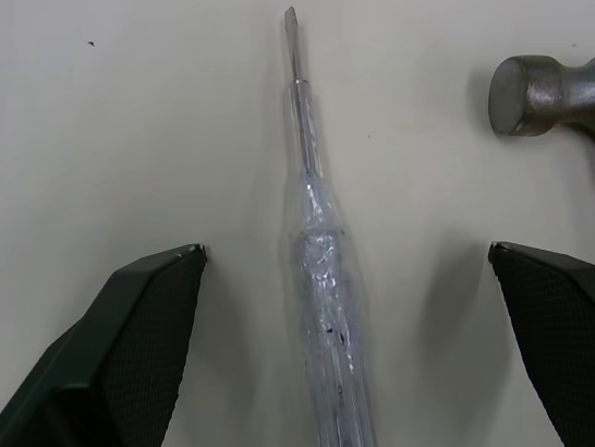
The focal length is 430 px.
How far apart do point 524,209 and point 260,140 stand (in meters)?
0.07

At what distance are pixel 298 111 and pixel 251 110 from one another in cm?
1.4

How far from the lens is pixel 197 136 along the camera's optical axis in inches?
4.49

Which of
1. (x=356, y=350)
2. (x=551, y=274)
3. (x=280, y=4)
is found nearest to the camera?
(x=551, y=274)

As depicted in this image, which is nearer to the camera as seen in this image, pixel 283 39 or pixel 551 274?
pixel 551 274

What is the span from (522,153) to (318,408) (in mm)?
85

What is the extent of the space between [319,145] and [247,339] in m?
0.05

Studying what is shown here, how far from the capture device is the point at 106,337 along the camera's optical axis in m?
0.06

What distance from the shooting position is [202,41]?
0.12 meters

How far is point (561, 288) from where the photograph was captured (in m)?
0.07

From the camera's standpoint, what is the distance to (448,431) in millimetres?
99

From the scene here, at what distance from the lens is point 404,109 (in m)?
0.12

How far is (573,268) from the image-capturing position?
7.2cm

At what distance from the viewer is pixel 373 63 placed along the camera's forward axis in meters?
0.12

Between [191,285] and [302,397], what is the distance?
38 mm

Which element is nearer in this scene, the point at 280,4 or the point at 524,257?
the point at 524,257

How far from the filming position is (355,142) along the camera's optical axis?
11.3 centimetres

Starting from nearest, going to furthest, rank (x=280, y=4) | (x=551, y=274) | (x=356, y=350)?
(x=551, y=274)
(x=356, y=350)
(x=280, y=4)

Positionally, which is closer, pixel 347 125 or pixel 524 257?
pixel 524 257

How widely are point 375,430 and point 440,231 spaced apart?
5.1 cm

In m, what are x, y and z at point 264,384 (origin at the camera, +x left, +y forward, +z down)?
(0.008, 0.102, 0.038)

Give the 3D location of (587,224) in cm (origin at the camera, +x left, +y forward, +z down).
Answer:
(-7.7, 10.9, 0.0)

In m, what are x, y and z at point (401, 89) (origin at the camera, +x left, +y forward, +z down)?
(-0.029, 0.116, -0.037)
